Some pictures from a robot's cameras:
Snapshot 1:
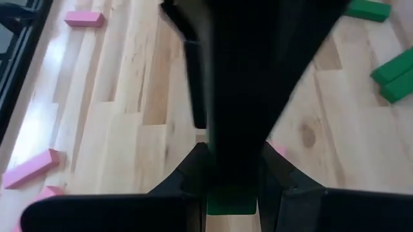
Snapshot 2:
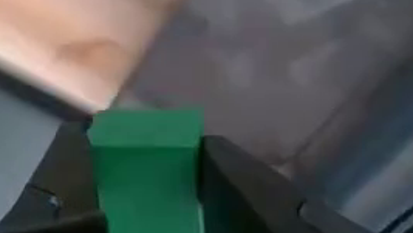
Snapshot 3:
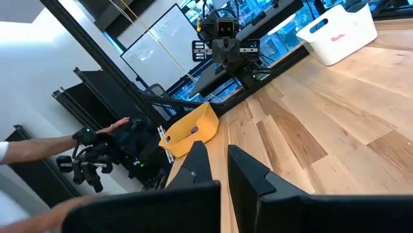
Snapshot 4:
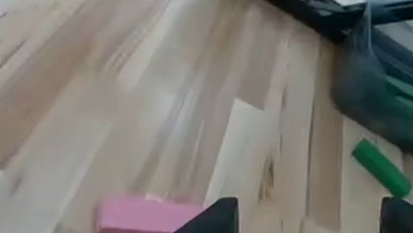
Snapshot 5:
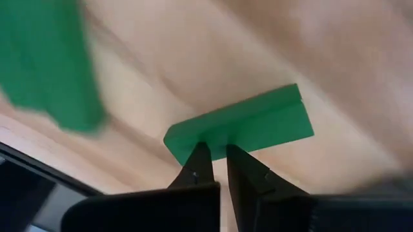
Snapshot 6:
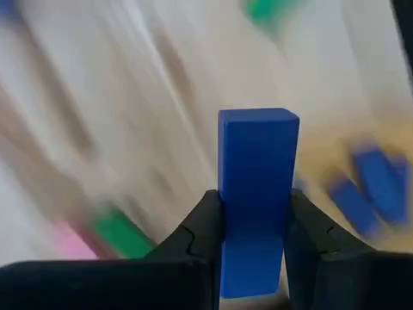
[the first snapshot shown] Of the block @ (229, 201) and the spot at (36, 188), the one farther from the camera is the spot at (36, 188).
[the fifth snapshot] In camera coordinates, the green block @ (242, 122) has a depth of 10 cm.
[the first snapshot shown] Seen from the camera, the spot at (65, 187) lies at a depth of 29 cm.
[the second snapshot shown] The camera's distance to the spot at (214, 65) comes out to 30 cm.
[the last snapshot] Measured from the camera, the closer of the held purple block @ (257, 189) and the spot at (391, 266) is the spot at (391, 266).
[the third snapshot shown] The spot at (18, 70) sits 260 cm from the camera.
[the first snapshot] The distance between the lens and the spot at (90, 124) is 33 cm.
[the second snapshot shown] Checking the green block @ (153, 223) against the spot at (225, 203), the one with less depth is the spot at (225, 203).
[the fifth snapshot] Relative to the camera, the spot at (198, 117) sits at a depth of 11 cm.
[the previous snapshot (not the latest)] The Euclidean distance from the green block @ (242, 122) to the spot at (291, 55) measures 4 cm.
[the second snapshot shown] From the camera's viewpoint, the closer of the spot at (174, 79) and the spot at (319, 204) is the spot at (319, 204).
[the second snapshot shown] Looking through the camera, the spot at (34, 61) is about 30 cm away.
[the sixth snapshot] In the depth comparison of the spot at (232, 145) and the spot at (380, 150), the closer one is the spot at (232, 145).
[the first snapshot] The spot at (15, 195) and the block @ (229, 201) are 36 cm apart.
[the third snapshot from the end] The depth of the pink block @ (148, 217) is 31 cm.
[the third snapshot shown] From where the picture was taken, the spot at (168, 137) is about 77 cm away.
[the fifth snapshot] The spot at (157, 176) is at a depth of 14 cm.
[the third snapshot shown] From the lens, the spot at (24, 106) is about 252 cm away.
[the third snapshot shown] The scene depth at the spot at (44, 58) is 290 cm.
